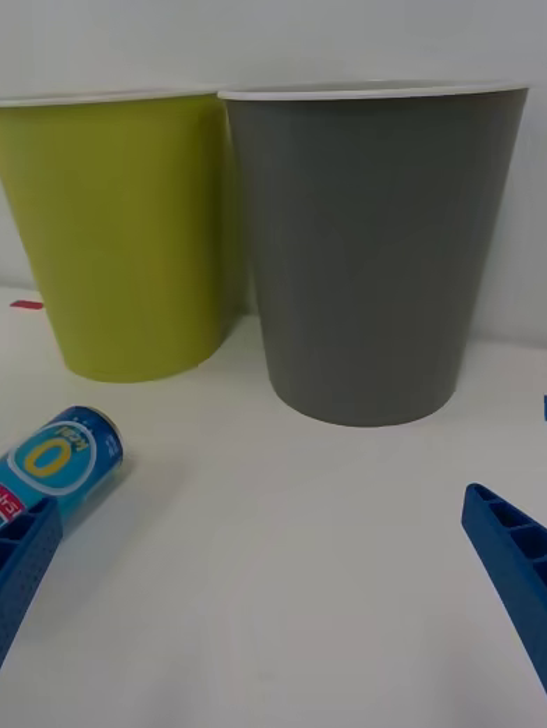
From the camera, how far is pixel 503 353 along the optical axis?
508 millimetres

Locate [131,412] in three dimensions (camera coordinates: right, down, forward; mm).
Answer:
(-113, 38, 437)

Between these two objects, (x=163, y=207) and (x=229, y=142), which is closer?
(x=163, y=207)

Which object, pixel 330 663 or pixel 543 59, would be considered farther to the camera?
pixel 543 59

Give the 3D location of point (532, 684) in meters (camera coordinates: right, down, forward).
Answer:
(0.113, 0.140, 0.243)

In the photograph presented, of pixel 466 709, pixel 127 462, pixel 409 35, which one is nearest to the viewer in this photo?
pixel 466 709

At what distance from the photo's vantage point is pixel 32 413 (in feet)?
1.43

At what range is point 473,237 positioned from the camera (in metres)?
0.35

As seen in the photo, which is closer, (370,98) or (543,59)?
(370,98)

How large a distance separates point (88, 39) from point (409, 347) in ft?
1.41

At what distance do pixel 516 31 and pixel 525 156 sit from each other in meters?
0.09

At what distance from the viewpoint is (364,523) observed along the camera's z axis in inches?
12.95

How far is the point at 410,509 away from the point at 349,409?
0.09 metres

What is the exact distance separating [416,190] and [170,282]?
0.21m

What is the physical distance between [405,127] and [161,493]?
0.860 feet

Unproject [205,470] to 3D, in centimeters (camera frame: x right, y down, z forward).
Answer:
(-4.6, 7.2, 37.3)

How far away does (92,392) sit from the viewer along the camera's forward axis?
1.521 feet

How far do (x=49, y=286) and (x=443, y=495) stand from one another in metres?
0.33

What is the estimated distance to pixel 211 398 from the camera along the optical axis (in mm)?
453

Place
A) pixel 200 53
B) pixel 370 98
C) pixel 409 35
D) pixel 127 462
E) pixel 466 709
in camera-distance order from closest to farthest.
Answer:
pixel 466 709 → pixel 370 98 → pixel 127 462 → pixel 409 35 → pixel 200 53

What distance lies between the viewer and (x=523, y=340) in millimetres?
525

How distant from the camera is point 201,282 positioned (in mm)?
467

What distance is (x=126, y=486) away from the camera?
0.36 m
